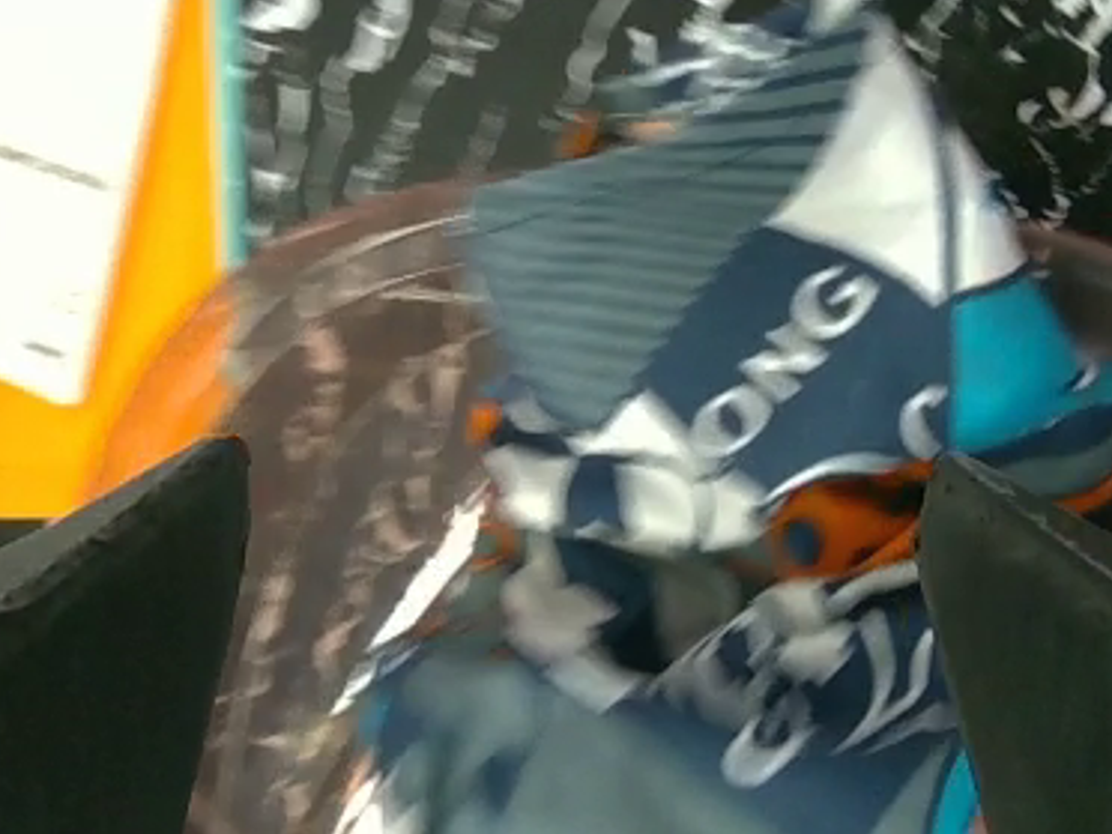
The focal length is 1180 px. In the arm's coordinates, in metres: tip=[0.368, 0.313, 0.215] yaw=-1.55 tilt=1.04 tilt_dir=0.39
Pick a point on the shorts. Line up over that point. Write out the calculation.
Shorts: at (784, 348)
Where the gripper would land: (822, 450)
Error right in the image ~ -0.006 m
Error up in the image ~ 0.020 m
Image right, in the arm's axes = (cos(yaw), sin(yaw)) = (cos(-1.55), sin(-1.55)) = (0.021, -1.000)
Image up, in the arm's axes = (-sin(yaw), cos(yaw)) = (1.000, 0.021)
Move = error right * image right + error up * image up = -0.006 * (0.021, -1.000) + 0.020 * (1.000, 0.021) = (0.020, 0.006) m
New position = tip + move = (0.368, 0.313) + (0.020, 0.006) = (0.388, 0.319) m
Length of the move = sqrt(0.020**2 + 0.006**2) = 0.021 m
Lined up before moving (within 0.02 m)? 0.021 >= 0.02, so no
